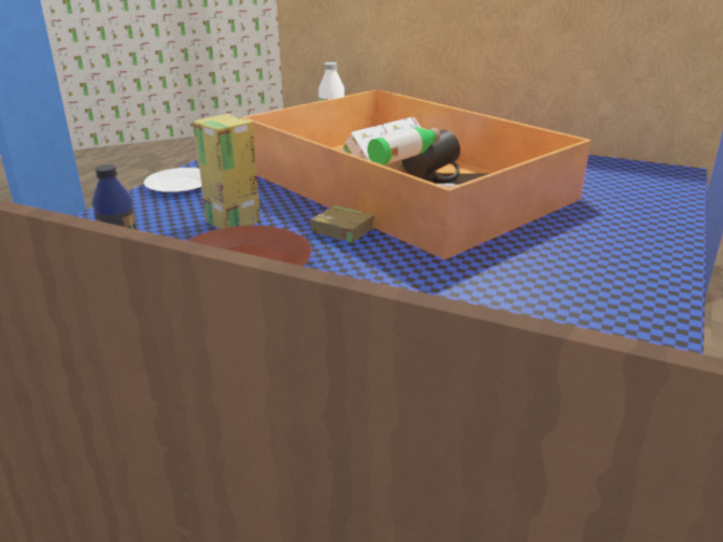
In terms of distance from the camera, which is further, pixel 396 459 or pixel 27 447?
pixel 27 447

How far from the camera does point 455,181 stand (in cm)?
136.8

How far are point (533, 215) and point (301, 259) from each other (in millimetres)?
451

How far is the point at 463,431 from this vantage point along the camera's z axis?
540mm

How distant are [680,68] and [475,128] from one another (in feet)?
1.472

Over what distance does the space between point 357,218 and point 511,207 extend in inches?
10.65

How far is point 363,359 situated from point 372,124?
1.204m

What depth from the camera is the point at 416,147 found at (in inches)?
50.14

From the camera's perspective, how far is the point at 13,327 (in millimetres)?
770

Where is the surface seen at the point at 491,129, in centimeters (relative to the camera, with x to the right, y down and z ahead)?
(28.0, -30.5, 141.2)

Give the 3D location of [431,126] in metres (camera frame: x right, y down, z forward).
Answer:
(0.166, -0.340, 1.540)

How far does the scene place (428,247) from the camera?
109.2 cm

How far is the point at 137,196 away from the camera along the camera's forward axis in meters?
1.335

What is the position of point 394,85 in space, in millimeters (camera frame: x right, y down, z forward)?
(85, -480, 1693)

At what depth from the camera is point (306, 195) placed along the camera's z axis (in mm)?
1321

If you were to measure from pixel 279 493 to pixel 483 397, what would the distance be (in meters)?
0.281

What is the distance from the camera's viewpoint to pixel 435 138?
131.9cm

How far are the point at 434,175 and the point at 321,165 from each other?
0.826 ft

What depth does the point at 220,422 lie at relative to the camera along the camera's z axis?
0.676 m
